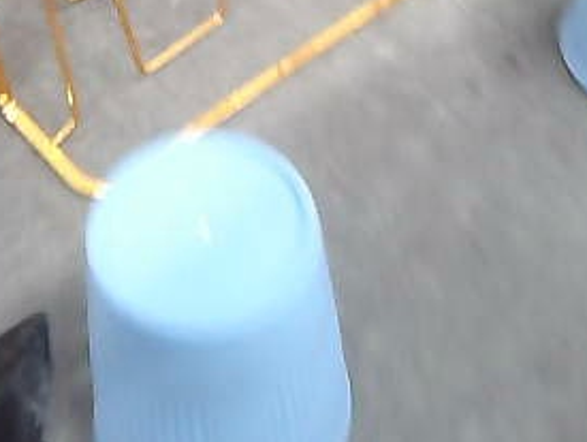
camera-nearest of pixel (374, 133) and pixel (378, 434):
Pixel (378, 434).
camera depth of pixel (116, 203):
24.3cm.
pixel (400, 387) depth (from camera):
33.6cm.
